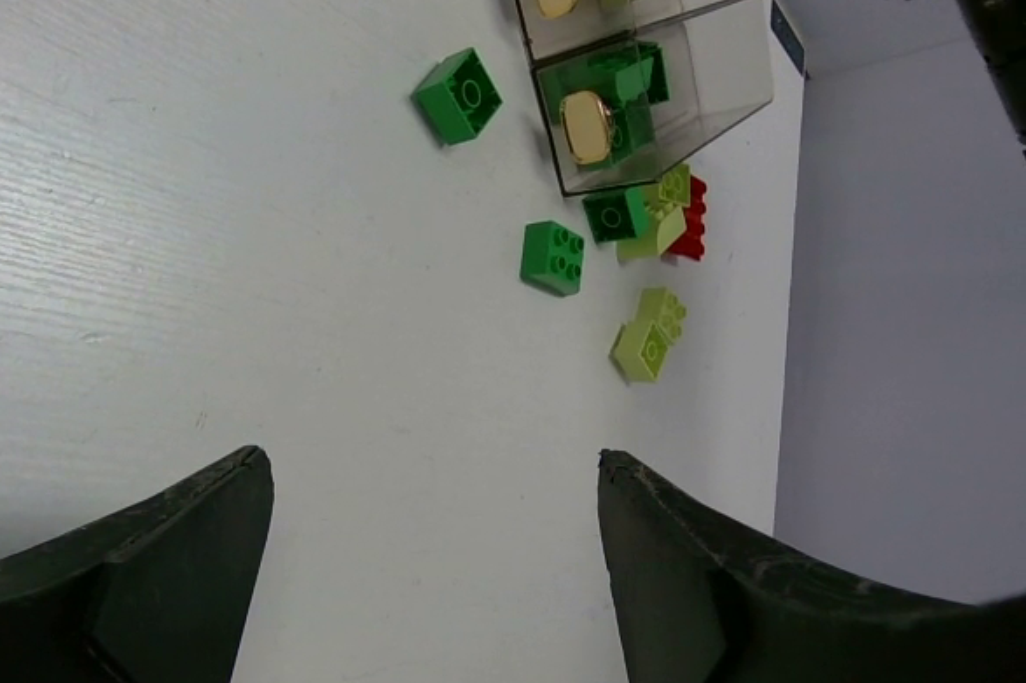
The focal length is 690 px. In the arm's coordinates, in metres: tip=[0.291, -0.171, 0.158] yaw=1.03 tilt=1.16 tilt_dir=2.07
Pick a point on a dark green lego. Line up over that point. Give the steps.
Dark green lego: pixel (616, 213)
Spot straight below the gripper: (138, 439)
Error right in the picture ≈ 0.285 m
Error up in the picture ≈ 0.136 m
Picture right, in the arm's axes = (cos(yaw), sin(yaw)) = (cos(1.03), sin(1.03)) = (0.515, 0.857)
Picture up, in the arm's axes = (-sin(yaw), cos(yaw)) = (-0.857, 0.515)
Move = error right · picture right + error up · picture up = 0.285 · (0.515, 0.857) + 0.136 · (-0.857, 0.515) = (0.030, 0.314) m
Target = tip + move = (0.291, -0.171) + (0.030, 0.314) = (0.321, 0.143) m
Length of the move = √(0.030² + 0.314²) = 0.315 m
Already lined up (within 0.02 m)? 0.315 ≥ 0.02, so no
